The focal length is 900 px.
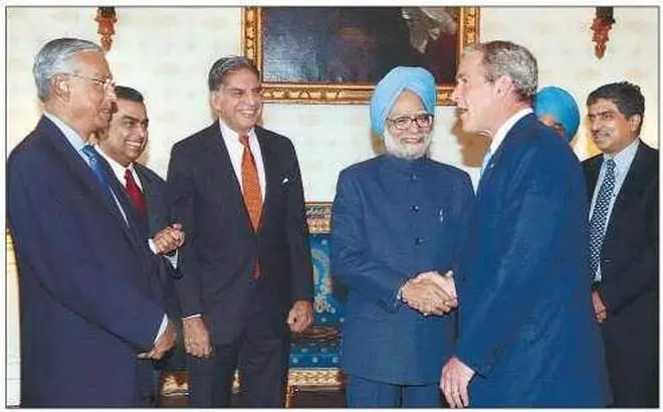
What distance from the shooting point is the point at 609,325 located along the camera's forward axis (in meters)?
3.98

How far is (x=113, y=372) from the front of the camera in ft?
10.8

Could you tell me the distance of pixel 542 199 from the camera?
291cm

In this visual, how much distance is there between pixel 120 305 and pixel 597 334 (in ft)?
5.55

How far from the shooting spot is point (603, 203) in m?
4.07

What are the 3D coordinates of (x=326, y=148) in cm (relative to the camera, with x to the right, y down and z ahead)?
(-3, -38, 588)

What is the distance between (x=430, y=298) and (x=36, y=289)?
4.76 ft

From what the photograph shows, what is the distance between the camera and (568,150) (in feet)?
9.96

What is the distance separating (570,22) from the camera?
19.2ft

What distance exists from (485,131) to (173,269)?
159cm

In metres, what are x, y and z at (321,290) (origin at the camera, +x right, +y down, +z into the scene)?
(-0.06, 0.52, 5.53)

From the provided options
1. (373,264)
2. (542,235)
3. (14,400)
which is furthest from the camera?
(14,400)

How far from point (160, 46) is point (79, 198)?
2643mm

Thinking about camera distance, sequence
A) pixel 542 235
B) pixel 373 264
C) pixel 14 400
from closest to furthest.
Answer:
pixel 542 235 → pixel 373 264 → pixel 14 400

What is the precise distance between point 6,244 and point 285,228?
1.83 metres

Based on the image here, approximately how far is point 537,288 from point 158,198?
1845 mm

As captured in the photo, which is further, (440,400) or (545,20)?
(545,20)

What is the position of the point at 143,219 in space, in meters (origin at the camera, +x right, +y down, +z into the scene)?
(-0.78, 0.06, 3.74)

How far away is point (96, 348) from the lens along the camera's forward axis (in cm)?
325

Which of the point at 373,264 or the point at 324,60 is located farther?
the point at 324,60

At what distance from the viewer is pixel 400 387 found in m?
3.58

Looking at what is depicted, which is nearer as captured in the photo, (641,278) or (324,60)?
(641,278)

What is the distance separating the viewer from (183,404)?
517cm
